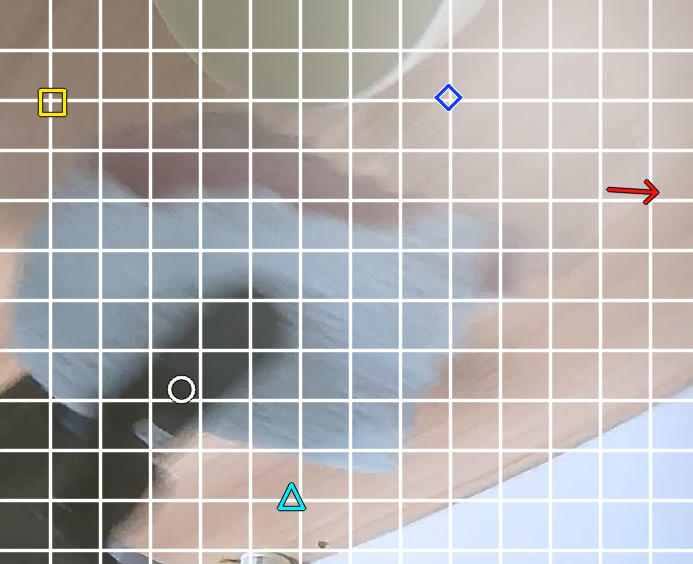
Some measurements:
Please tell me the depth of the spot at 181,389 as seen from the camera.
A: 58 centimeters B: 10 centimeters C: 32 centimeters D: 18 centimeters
D
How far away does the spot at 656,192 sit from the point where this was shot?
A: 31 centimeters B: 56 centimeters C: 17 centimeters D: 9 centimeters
A
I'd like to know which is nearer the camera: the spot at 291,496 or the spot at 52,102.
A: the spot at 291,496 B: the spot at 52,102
B
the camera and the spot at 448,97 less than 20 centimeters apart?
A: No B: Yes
A
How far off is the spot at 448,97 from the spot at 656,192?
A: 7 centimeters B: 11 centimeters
B
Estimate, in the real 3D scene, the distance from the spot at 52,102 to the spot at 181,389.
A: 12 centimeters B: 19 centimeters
B
